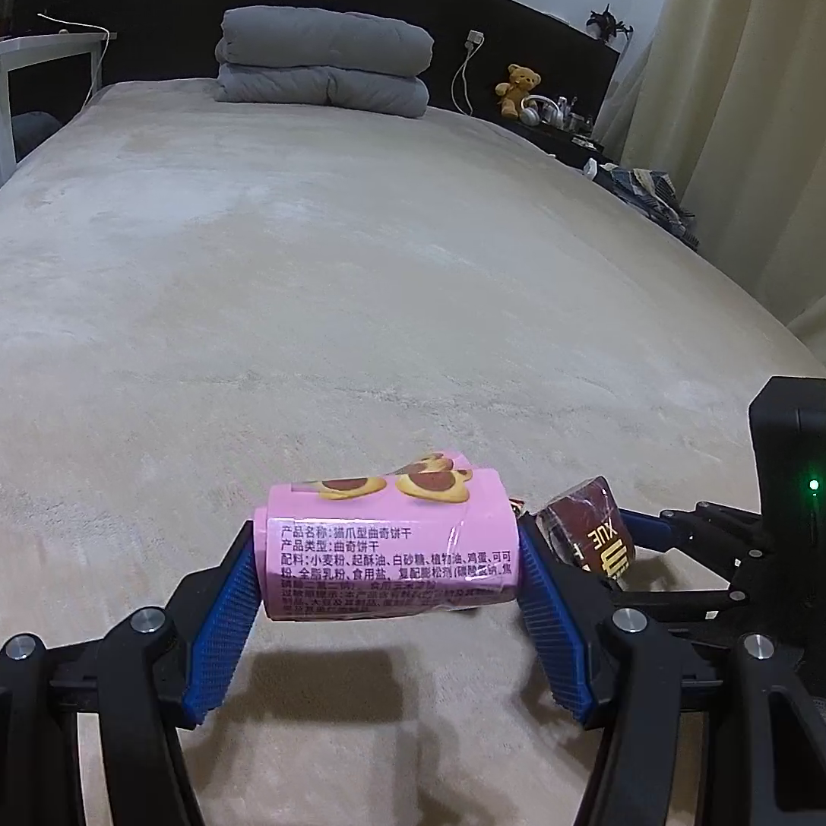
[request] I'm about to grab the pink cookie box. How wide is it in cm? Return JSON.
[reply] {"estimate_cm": 3.4}
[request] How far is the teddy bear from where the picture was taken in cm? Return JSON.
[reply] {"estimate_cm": 158.6}
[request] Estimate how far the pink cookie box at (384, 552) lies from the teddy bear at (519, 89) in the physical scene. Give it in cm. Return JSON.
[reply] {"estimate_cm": 211.3}
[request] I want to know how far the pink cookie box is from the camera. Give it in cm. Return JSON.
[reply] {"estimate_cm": 9.9}
